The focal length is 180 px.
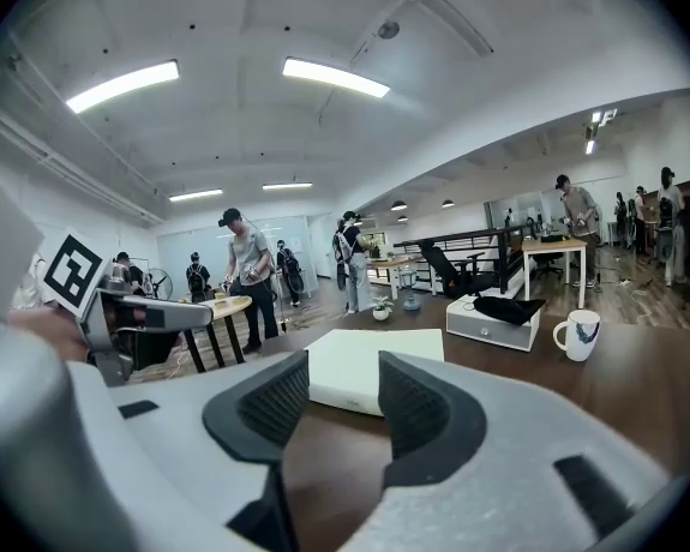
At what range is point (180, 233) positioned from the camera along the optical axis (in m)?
3.83

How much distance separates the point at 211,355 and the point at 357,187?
186.42 inches

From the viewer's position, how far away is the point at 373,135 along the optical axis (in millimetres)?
3290

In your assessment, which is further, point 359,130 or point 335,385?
point 359,130

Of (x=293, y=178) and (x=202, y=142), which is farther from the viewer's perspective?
(x=293, y=178)

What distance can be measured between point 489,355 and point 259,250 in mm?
2030

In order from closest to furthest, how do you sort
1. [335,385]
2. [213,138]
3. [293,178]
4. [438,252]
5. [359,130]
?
[335,385]
[438,252]
[213,138]
[359,130]
[293,178]

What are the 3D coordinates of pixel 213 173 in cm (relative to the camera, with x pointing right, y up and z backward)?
(-339.9, 259.3, -358.8)

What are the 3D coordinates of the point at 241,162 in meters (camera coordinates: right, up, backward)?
(-2.579, 2.800, -3.636)

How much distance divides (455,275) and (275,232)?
4.62 metres

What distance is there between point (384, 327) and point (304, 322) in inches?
100.70

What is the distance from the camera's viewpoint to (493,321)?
394 mm

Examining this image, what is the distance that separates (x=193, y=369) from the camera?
172.4cm

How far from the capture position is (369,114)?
2856 mm

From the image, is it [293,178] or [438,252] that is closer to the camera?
[438,252]

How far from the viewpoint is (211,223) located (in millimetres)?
4193

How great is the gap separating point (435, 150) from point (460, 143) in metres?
0.46

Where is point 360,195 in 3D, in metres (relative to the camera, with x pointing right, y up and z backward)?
(0.415, 2.112, -4.435)

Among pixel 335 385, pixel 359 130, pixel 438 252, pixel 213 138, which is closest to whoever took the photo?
pixel 335 385

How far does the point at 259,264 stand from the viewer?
5.933ft

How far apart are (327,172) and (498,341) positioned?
6.06 meters

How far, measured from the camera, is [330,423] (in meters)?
0.29

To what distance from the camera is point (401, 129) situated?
268.2 centimetres
